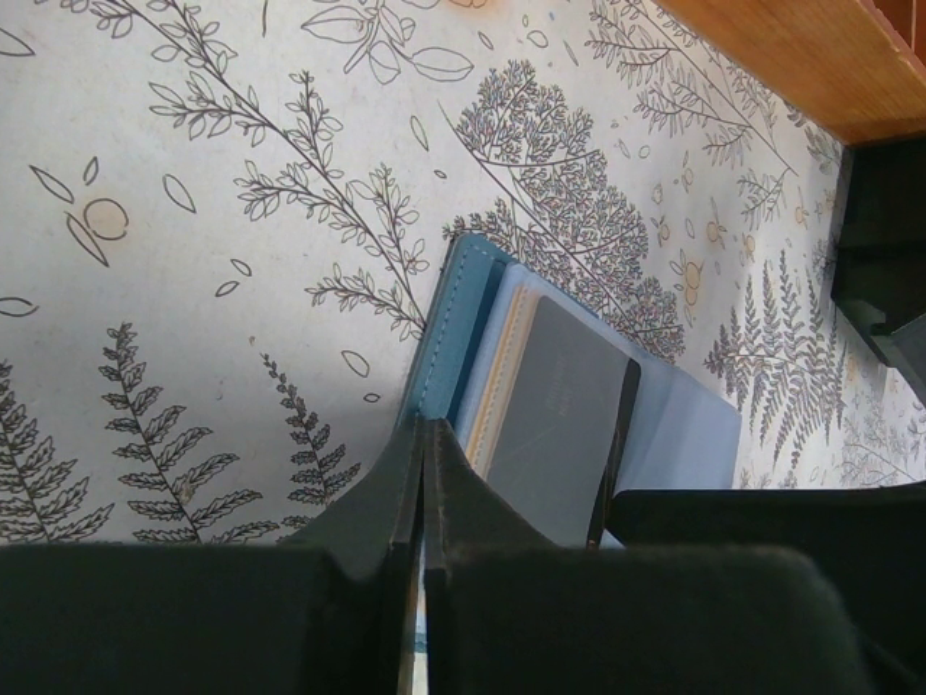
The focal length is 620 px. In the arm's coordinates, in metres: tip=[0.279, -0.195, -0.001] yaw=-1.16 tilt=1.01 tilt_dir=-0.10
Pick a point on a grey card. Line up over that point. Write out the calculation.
Grey card: pixel (556, 433)
Going straight down, the gripper lands at: (411, 429)
Gap right in the picture ≈ 0.042 m
Gap up in the picture ≈ -0.004 m
Picture right, in the arm's axes = (cos(yaw), sin(yaw)) = (cos(-1.16), sin(-1.16)) = (0.399, -0.917)
Picture up, in the arm's axes = (-sin(yaw), cos(yaw)) = (0.917, 0.399)
Move = gap right × picture right + gap up × picture up = 0.042 × (0.399, -0.917) + (-0.004) × (0.917, 0.399) = (0.013, -0.040) m
Goal = tip + move = (0.279, -0.195) + (0.013, -0.040) = (0.292, -0.235) m
Distance to move = √(0.013² + (-0.040)²) = 0.042 m
Lined up before the move (within 0.02 m)? 0.042 ≥ 0.02, so no
